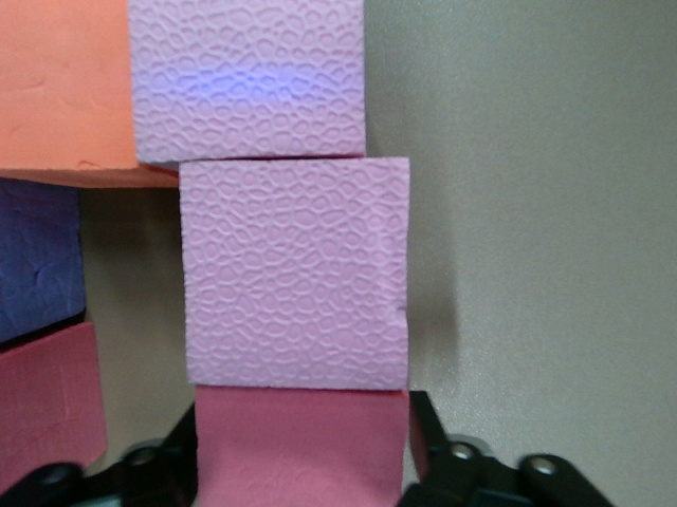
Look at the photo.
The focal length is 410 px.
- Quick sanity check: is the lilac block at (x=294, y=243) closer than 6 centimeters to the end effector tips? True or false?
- false
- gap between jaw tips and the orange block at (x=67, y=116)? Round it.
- The orange block at (x=67, y=116) is located 0.13 meters from the end effector's fingertips.
